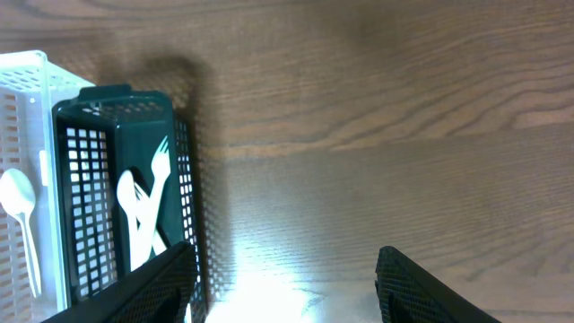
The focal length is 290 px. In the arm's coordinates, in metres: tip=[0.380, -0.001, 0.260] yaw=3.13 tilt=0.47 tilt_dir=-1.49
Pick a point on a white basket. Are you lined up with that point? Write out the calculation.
White basket: at (24, 116)
Spot straight below the gripper: (296, 196)
Offset right in the image ≈ -0.351 m
Offset up in the image ≈ 0.101 m
Image right, in the arm's axes = (cos(yaw), sin(yaw)) = (cos(3.13), sin(3.13)) = (-1.000, 0.012)
Image up, in the arm's axes = (-sin(yaw), cos(yaw)) = (-0.012, -1.000)
Move = offset right * image right + offset up * image up = -0.351 * (-1.000, 0.012) + 0.101 * (-0.012, -1.000) = (0.350, -0.105) m
New position = tip + move = (0.380, -0.001) + (0.350, -0.105) = (0.730, -0.106) m
Length of the move = sqrt(0.350^2 + (-0.105)^2) = 0.365 m
Lined up (within 0.02 m)? 0.365 >= 0.02, so no
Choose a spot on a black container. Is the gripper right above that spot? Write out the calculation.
Black container: at (114, 122)
Spot straight below the gripper: (296, 196)
Offset right in the image ≈ -0.226 m
Offset up in the image ≈ 0.090 m
Image right, in the arm's axes = (cos(yaw), sin(yaw)) = (cos(3.13), sin(3.13)) = (-1.000, 0.012)
Image up, in the arm's axes = (-sin(yaw), cos(yaw)) = (-0.012, -1.000)
Move = offset right * image right + offset up * image up = -0.226 * (-1.000, 0.012) + 0.090 * (-0.012, -1.000) = (0.225, -0.093) m
New position = tip + move = (0.380, -0.001) + (0.225, -0.093) = (0.605, -0.094) m
Length of the move = sqrt(0.225^2 + (-0.093)^2) = 0.243 m
Lined up (within 0.02 m)? 0.243 >= 0.02, so no
